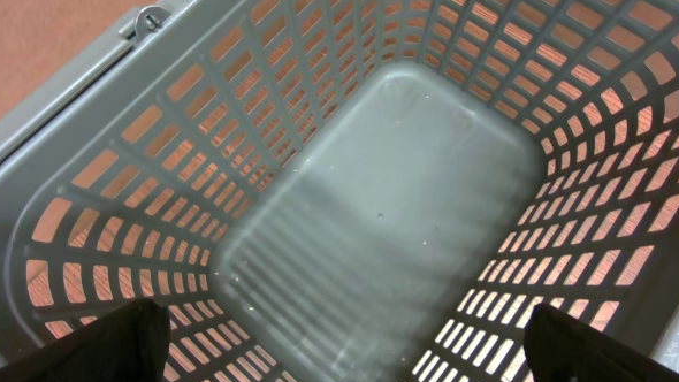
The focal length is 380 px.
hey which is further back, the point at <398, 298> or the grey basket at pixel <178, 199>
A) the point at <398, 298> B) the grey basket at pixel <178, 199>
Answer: A
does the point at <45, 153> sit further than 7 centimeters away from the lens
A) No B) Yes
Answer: B
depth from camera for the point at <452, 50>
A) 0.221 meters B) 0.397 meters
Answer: B
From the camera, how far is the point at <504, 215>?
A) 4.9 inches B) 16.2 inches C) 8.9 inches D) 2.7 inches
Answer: B
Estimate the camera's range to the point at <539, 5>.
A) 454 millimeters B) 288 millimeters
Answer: B
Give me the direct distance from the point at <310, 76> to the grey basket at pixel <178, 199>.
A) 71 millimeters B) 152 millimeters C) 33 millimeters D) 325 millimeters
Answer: B
